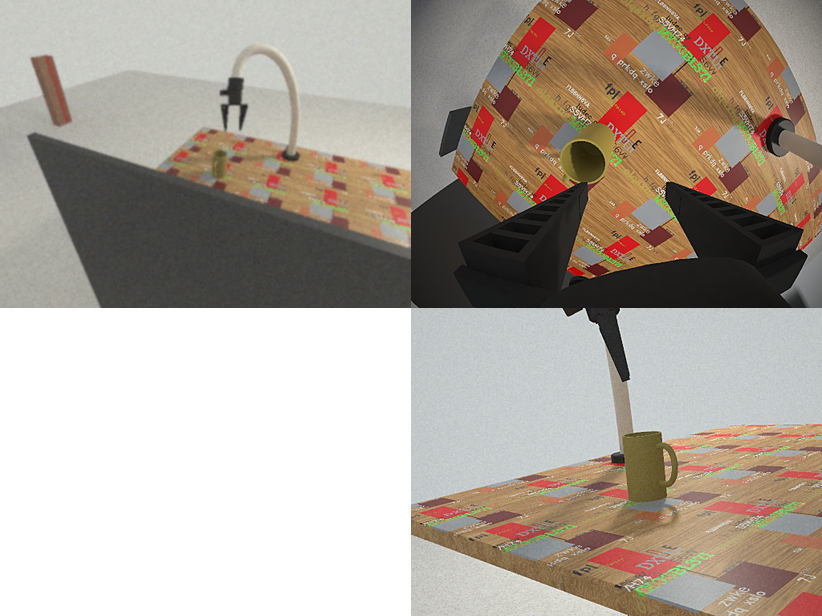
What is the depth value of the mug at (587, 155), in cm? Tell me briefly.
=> Roughly 34.3 cm from the viewpoint.
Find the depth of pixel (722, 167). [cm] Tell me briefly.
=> Looks like 34.5 cm.
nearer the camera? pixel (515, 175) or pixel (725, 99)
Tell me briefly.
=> Should be pixel (725, 99).
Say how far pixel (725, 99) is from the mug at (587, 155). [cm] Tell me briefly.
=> Around 28.6 cm.
